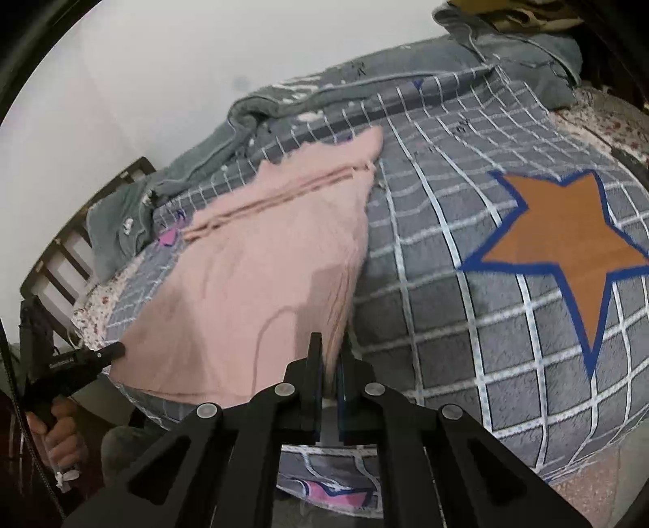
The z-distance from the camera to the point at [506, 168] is 18.7 cm.
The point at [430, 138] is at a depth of 32.7 cm.
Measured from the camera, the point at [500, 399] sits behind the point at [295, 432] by 4.4 cm.
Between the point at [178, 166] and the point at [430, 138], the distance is 76.5 cm.
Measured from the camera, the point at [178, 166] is 67.2 cm away.
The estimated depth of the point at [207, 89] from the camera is 75.1 cm.
